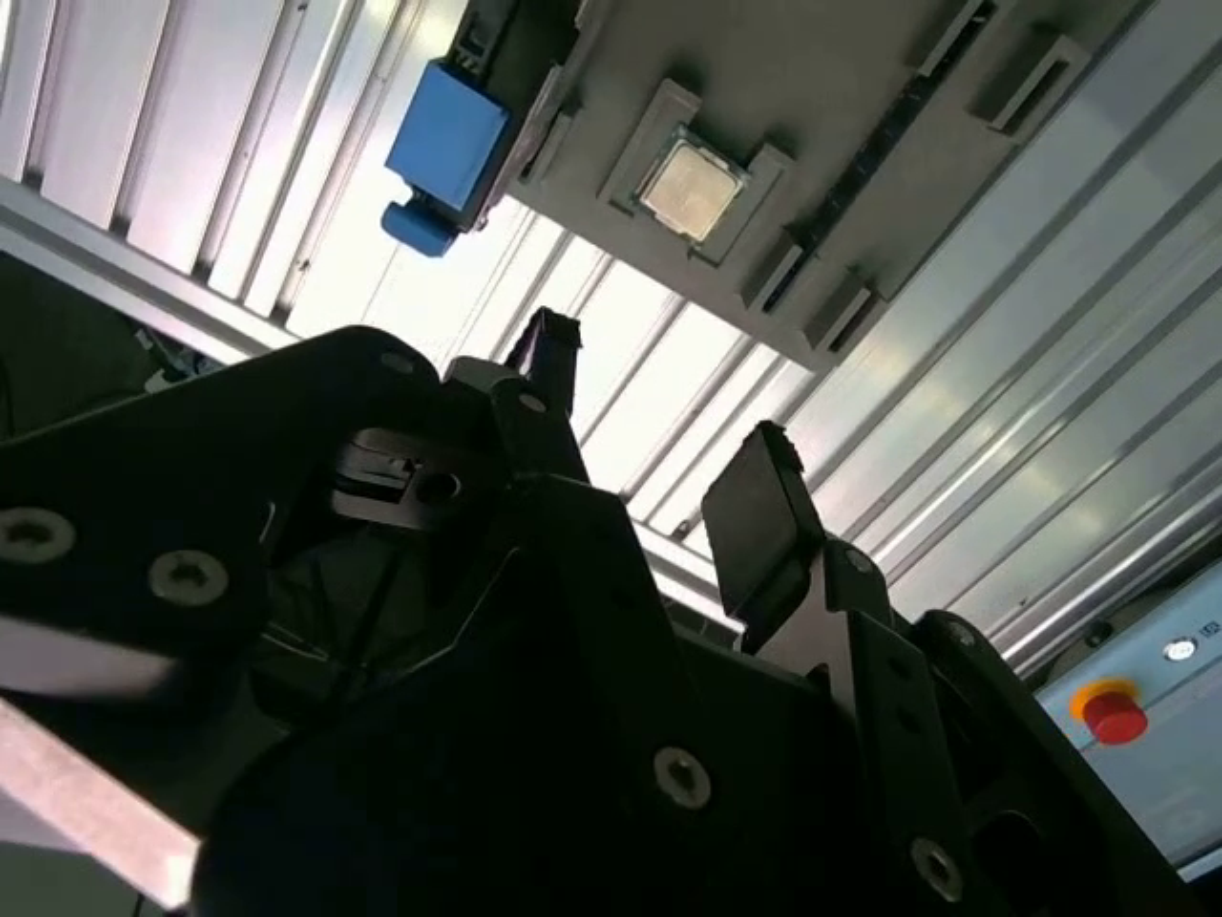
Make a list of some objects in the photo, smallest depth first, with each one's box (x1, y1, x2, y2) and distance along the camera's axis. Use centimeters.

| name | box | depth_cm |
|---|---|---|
| blue plastic block | [386, 61, 508, 210] | 17.3 |
| blue plastic block | [380, 203, 456, 258] | 18.0 |
| red emergency stop button | [1083, 690, 1148, 745] | 40.5 |

